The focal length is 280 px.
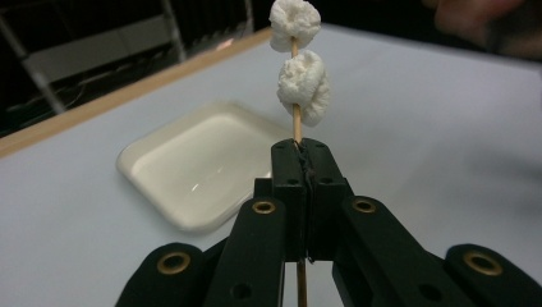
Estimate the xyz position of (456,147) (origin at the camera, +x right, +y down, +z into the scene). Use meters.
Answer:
(0.192, -0.006, 0.285)

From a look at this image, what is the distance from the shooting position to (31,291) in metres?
0.203

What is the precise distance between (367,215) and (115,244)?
0.745ft

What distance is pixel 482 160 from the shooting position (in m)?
0.269

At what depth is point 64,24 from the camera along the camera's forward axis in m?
1.520

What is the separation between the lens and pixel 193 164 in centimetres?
29.2

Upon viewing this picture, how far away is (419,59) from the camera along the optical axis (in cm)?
44.3

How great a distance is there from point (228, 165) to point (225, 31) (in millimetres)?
2508

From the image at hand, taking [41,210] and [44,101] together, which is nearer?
[41,210]

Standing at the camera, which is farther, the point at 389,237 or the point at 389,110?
the point at 389,110

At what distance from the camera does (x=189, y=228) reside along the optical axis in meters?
0.215

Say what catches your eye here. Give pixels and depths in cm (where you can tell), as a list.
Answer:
- white tray [192,173]: 28.2 cm
- skewer [295,120]

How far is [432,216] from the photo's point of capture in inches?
8.87

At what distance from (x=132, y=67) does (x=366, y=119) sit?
2143 millimetres

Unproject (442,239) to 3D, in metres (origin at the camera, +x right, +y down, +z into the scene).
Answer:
(0.131, 0.065, 0.209)

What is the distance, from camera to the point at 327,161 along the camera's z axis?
0.087m

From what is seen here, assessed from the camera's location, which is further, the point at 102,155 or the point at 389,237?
the point at 102,155

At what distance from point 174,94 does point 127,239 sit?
0.246 meters
